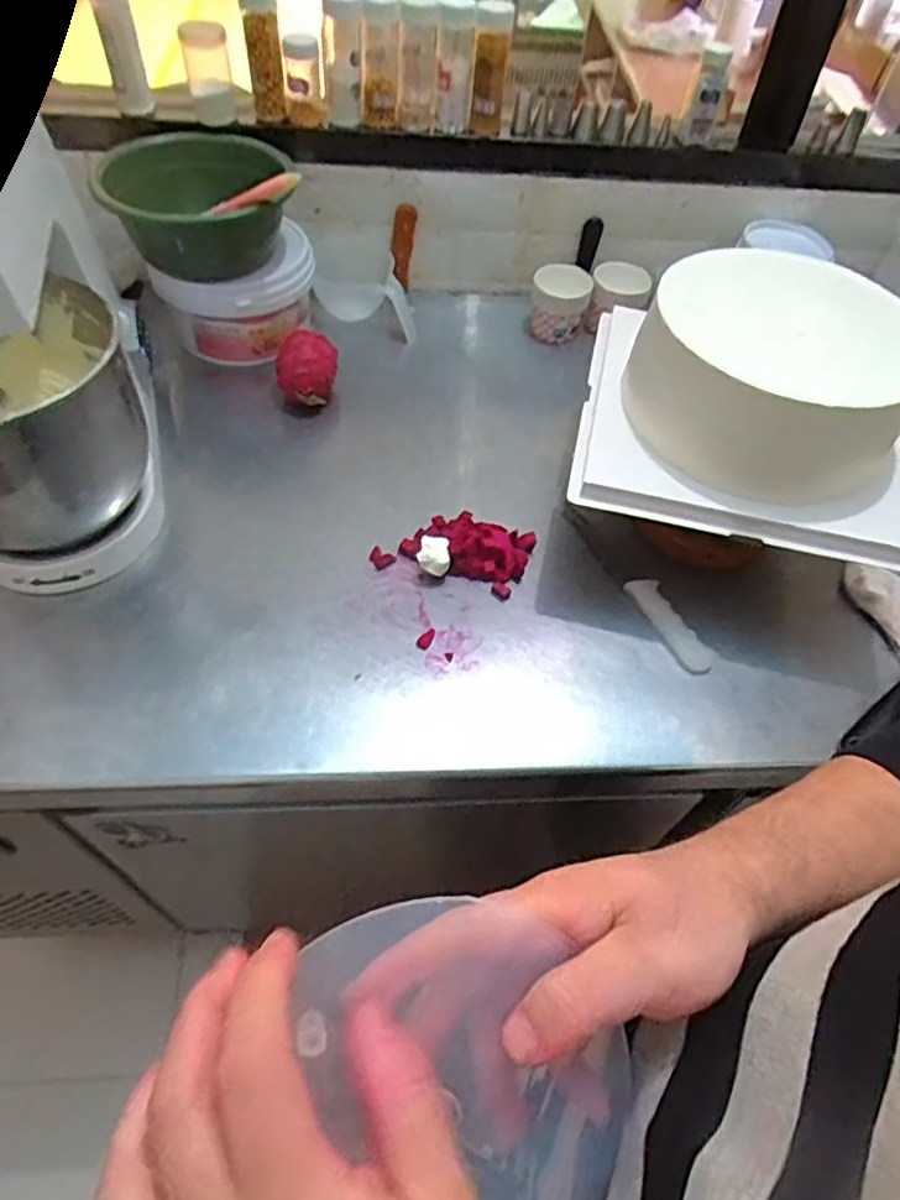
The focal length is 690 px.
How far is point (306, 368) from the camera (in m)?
0.848
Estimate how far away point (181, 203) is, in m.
0.777
